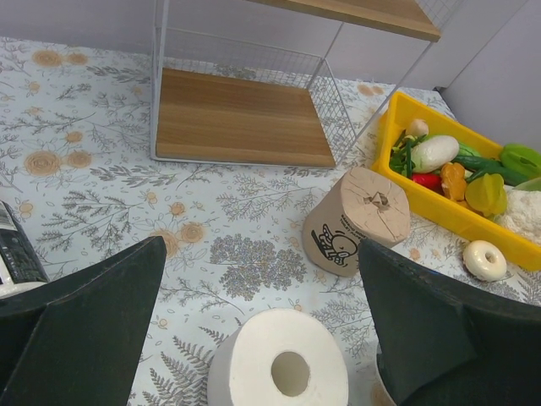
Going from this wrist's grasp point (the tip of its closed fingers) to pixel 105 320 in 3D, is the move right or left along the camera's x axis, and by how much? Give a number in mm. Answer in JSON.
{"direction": "left", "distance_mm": 45}

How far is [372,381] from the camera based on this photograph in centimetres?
39.7

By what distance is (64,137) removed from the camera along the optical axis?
0.44 meters

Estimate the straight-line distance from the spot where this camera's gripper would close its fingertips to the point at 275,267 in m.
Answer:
0.29

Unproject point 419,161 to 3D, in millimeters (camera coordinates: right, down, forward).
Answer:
(272, -77, 576)

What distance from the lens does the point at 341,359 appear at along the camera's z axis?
296 mm

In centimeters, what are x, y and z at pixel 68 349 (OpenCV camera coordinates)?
(-4.7, 3.4, 7.8)

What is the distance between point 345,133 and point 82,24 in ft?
1.58

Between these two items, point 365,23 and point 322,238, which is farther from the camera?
point 322,238

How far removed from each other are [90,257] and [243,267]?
7.01 inches

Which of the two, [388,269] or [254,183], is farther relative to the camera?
[254,183]

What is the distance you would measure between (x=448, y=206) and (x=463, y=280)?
12.3 centimetres

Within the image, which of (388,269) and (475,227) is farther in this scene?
(475,227)

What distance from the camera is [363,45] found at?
69.1cm

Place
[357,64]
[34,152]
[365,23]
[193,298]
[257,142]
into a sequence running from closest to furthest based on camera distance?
[365,23] → [193,298] → [34,152] → [257,142] → [357,64]

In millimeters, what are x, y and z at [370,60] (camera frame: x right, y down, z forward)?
(237, -323, 730)

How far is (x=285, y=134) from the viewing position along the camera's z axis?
0.56m

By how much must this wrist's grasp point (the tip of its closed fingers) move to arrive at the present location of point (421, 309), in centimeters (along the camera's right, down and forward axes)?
(4.5, 1.0, -5.9)

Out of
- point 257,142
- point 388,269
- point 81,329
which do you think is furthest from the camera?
point 257,142

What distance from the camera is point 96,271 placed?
0.331 ft

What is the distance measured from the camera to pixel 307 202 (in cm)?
51.3

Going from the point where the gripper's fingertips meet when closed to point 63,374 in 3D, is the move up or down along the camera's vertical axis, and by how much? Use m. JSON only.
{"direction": "down", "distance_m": 0.021}

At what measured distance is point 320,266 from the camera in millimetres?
455

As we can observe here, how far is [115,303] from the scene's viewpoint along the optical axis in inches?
4.01

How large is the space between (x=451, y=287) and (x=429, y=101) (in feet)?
2.81

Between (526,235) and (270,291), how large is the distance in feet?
1.53

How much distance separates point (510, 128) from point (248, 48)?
2.003ft
